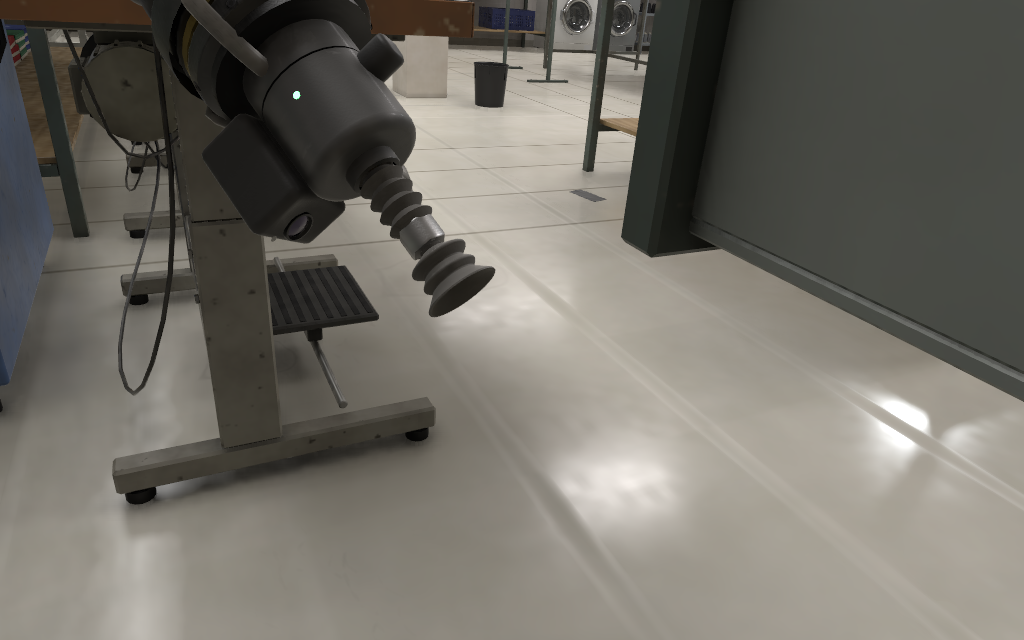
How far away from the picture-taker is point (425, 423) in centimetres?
124.6

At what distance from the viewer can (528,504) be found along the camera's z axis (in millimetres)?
1129

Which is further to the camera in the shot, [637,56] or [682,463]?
[637,56]

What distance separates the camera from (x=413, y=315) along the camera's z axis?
1.72m

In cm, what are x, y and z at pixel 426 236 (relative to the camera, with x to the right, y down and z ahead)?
(-2.6, -2.6, 20.9)

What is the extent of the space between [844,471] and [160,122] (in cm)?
138.1

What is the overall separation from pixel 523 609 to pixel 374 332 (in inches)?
33.66

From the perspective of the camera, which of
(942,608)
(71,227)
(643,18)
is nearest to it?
(942,608)

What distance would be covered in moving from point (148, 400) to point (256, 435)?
359mm

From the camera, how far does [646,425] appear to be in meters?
1.36

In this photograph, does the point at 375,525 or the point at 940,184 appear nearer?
the point at 940,184

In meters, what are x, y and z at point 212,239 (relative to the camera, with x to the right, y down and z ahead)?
(-0.416, -0.112, 0.942)

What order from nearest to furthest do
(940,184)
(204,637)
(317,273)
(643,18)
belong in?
1. (940,184)
2. (204,637)
3. (317,273)
4. (643,18)

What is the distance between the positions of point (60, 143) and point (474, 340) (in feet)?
4.36

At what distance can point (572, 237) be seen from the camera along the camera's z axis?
7.697ft

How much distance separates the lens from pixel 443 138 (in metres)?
3.63

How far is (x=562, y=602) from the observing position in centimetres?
95.5

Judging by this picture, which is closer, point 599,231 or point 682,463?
point 682,463

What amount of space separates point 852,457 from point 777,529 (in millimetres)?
305

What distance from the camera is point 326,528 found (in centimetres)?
104.9

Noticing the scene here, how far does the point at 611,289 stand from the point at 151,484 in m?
1.29

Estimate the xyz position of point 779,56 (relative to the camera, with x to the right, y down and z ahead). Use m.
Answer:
(0.066, -0.065, 0.168)

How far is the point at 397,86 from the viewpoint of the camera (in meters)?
4.85
